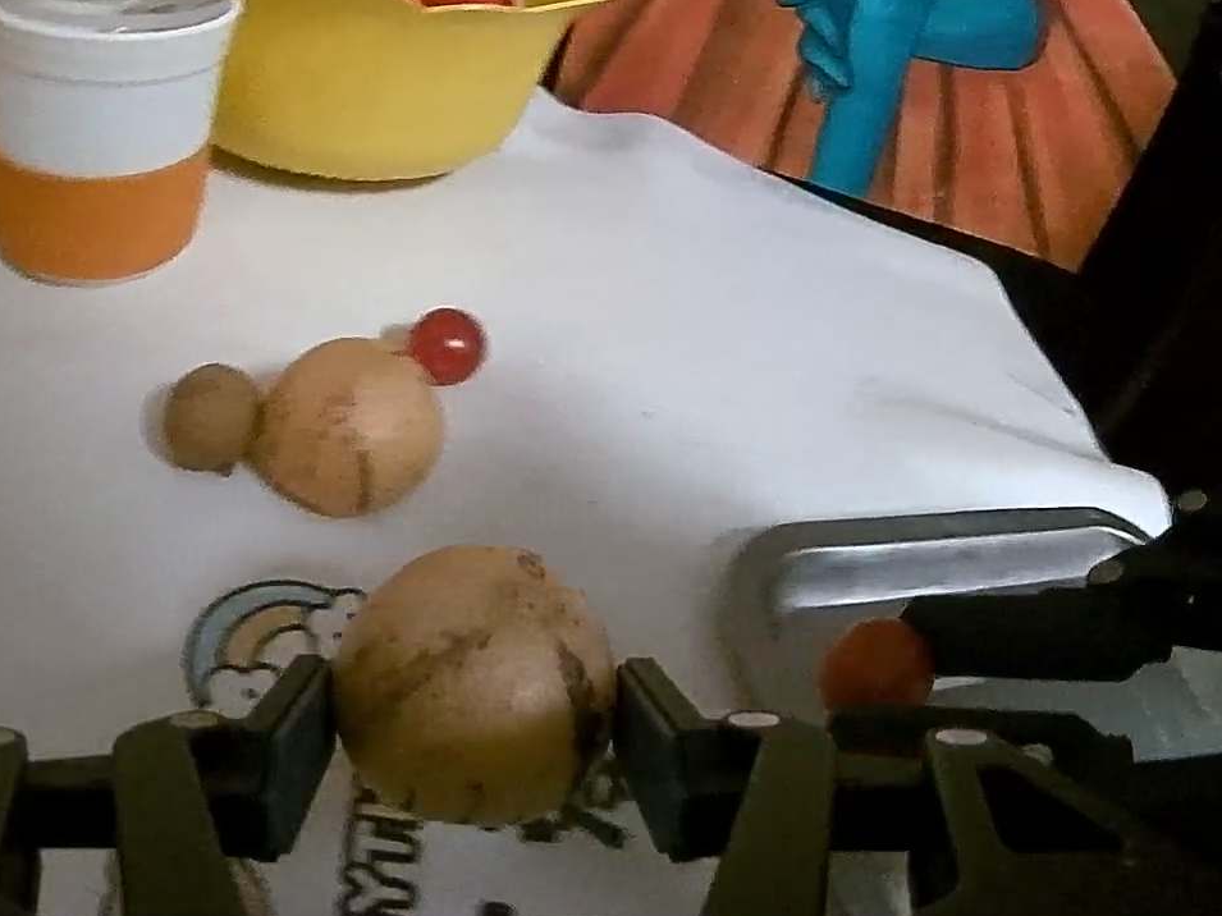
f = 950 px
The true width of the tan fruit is 4 centimeters.
